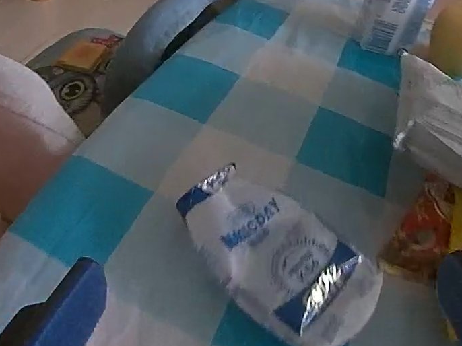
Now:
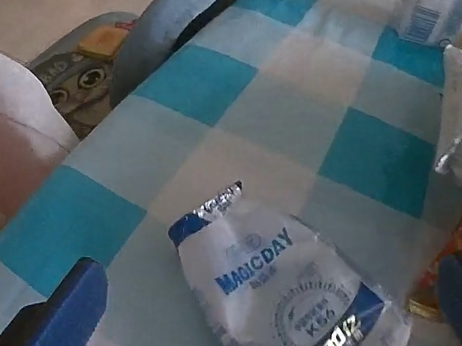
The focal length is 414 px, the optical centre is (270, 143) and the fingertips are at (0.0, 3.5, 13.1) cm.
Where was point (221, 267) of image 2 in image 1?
[223, 228]
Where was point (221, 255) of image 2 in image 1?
[222, 219]
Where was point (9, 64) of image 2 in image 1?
[19, 68]
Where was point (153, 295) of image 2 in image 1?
[163, 260]
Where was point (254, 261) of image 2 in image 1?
[250, 224]
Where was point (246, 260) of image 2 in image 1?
[244, 223]
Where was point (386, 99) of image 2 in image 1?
[350, 99]
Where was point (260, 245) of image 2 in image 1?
[254, 211]
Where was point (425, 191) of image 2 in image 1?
[387, 175]
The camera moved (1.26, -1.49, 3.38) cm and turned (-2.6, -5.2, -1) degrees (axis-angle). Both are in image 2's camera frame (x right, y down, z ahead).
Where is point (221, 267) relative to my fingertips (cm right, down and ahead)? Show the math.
Same point in image 1: (223, 228)
Lens distortion: small
With the camera's turn undone = (223, 228) rotated by (2.6, 5.2, 1) degrees = (260, 208)
Parallax in y = 208 - 267 = -59 px
Pixels from centre = 208 - 143 = 65 px
Depth = (focal length * move down - pixels from centre * move ahead) / parallax = (414 * (-1.49) - 65 * 3.38) / (-59) = (-616.86 - 219.7) / (-59) = -836.56 / (-59) = 14.2 cm
Right of the camera = (x - centre x) * depth / focal length = (221 - 270) * 14.2 / 414 = -1.7 cm
Down from the camera = (y - centre y) * depth / focal length = (267 - 143) * 14.2 / 414 = 4.3 cm
Offset = (right, down, depth) - fingertips = (-1.7, 4.3, 14.2) - (0.0, 3.5, 13.1) = (-1.7, 0.8, 1.1) cm
Between the fingers? maybe
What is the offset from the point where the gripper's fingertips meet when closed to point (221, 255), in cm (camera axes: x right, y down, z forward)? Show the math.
Same point in image 1: (222, 219)
Lens distortion: small
With the camera's turn undone = (222, 219) rotated by (2.6, 5.2, 1) degrees = (259, 199)
Parallax in y = 199 - 255 = -56 px
Pixels from centre = 199 - 143 = 56 px
Depth = (focal length * move down - pixels from centre * move ahead) / parallax = (414 * (-1.49) - 56 * 3.38) / (-56) = (-616.86 - 189.28) / (-56) = -806.14 / (-56) = 14.4 cm
Right of the camera = (x - centre x) * depth / focal length = (221 - 270) * 14.4 / 414 = -1.7 cm
Down from the camera = (y - centre y) * depth / focal length = (255 - 143) * 14.4 / 414 = 3.9 cm
Offset = (right, down, depth) - fingertips = (-1.7, 3.9, 14.4) - (0.0, 3.5, 13.1) = (-1.7, 0.4, 1.3) cm
Between the fingers? maybe
